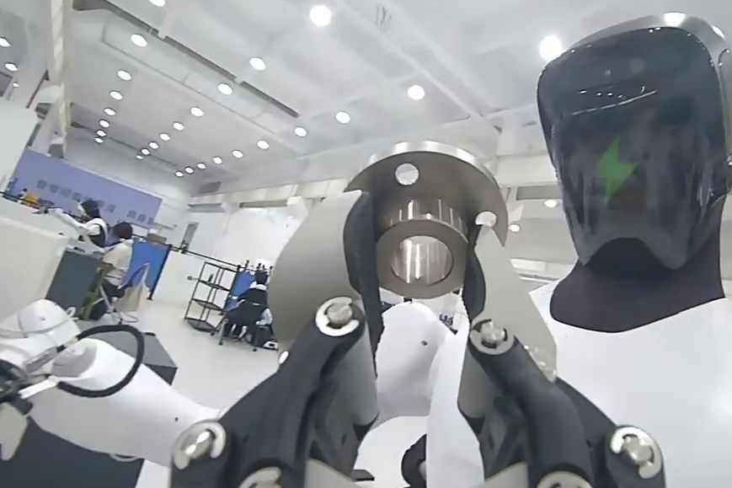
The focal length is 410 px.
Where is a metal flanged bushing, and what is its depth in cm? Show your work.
Position in the image: (429, 191)
Opposite edges: (408, 143), (458, 288)
Apparent span = √((458 − 408)² + (288 − 143)²) = 153 px
Actual span ≈ 5.1 cm
Distance from the camera = focal length × actual span ÷ apparent span = 410 × 5.1 ÷ 153 = 13.7 cm
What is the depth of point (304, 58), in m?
6.32
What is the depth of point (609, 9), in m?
4.59
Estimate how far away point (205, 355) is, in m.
4.45
